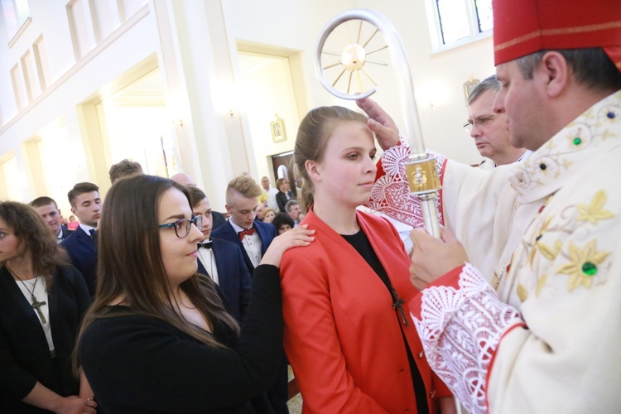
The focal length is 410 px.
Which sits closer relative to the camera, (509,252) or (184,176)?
(509,252)

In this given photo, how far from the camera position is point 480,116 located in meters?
2.49

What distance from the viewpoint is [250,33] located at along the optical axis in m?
8.77

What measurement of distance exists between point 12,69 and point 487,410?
18417 mm

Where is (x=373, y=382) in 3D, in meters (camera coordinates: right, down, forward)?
(0.20, 0.55, 1.29)

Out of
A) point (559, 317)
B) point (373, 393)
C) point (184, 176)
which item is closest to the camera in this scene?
point (559, 317)

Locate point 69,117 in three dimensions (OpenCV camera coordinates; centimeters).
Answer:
(-660, -247, 1136)

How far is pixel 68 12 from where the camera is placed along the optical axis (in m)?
10.7

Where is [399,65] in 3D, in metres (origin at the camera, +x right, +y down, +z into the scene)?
(0.21, -0.33, 0.97)

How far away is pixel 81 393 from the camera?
218 centimetres

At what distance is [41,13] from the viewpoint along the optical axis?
1205 cm

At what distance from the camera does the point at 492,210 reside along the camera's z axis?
56.3 inches

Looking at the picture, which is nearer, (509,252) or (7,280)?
(509,252)

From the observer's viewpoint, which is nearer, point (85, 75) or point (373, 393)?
point (373, 393)

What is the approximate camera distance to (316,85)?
1022 centimetres

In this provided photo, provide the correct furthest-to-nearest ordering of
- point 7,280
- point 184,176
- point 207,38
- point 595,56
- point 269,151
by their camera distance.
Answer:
point 269,151 → point 207,38 → point 184,176 → point 7,280 → point 595,56

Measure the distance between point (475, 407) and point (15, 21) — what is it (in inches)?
741

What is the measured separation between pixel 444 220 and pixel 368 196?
38 centimetres

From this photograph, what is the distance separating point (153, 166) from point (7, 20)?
7805 millimetres

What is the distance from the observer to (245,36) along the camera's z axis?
28.4ft

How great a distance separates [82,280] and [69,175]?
13.0m

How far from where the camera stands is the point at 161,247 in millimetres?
1364

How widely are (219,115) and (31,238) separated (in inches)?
224
